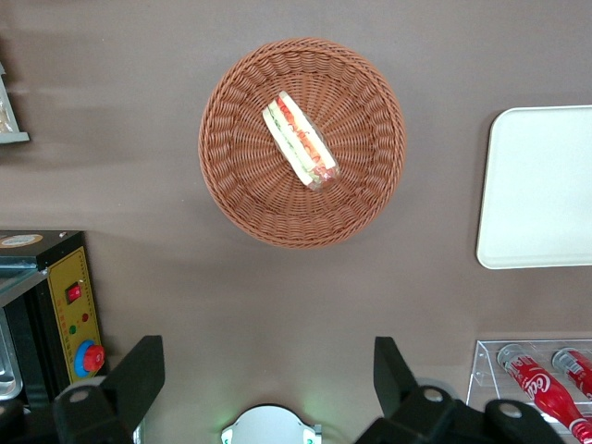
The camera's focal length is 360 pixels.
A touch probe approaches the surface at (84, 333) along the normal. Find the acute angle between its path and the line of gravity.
about 90°

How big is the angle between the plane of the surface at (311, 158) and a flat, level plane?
about 40°

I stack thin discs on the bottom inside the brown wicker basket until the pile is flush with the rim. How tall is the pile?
about 47 mm

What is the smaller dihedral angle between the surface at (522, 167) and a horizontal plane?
about 1°

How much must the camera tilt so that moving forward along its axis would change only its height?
about 16°

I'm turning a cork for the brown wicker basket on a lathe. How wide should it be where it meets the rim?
about 272 mm

